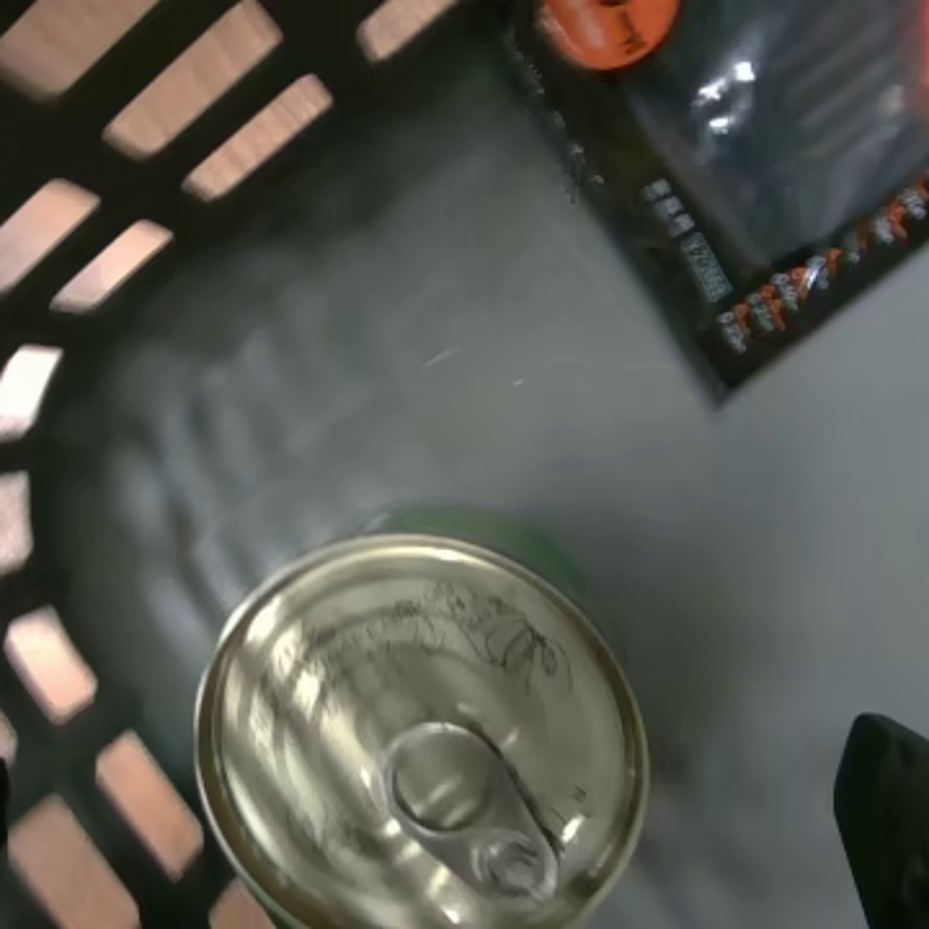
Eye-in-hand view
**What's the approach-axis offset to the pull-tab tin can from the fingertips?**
approximately 2.8 cm

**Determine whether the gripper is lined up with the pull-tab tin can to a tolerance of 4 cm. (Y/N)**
Y

